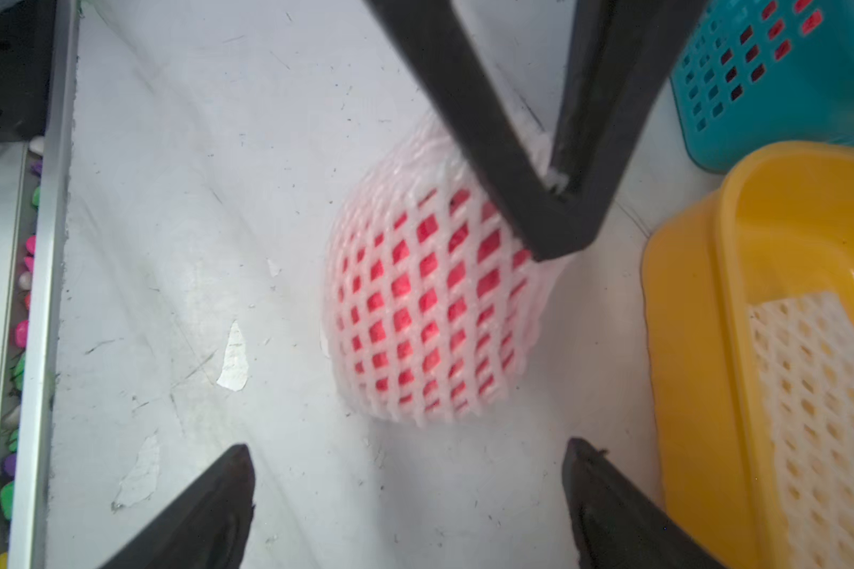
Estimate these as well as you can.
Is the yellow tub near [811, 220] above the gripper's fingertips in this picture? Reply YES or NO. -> YES.
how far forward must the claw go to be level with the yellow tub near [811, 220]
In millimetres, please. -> 133 millimetres in the pointing direction.
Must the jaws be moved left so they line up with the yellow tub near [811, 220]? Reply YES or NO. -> NO.
